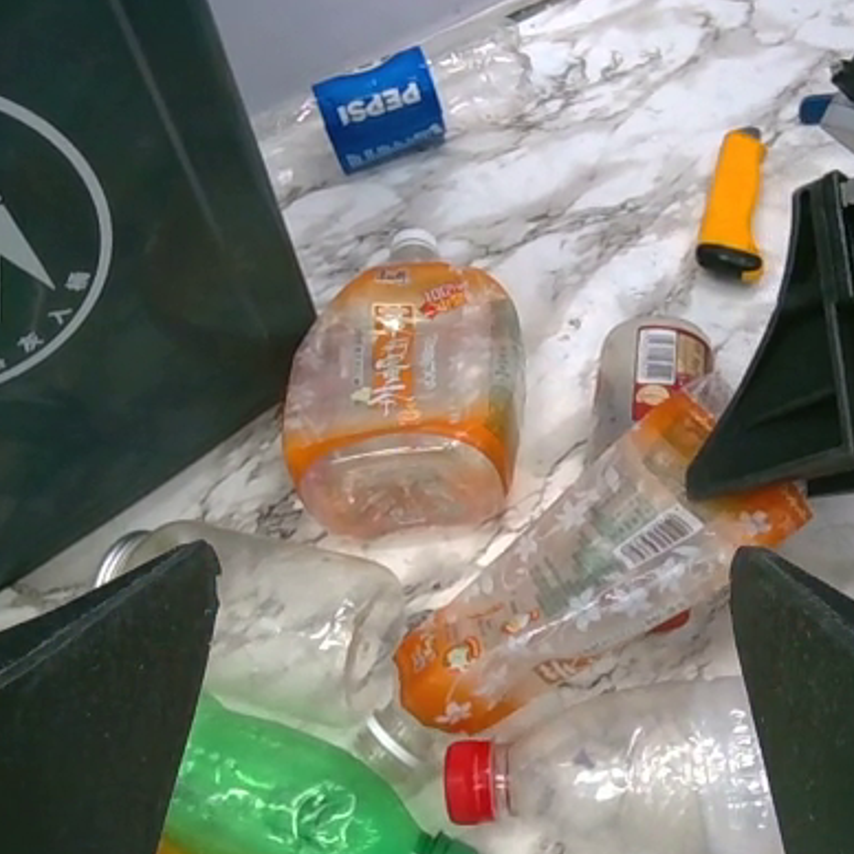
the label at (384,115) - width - 7.4 cm
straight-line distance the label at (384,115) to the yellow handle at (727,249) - 24.3 cm
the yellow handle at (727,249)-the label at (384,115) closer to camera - the yellow handle
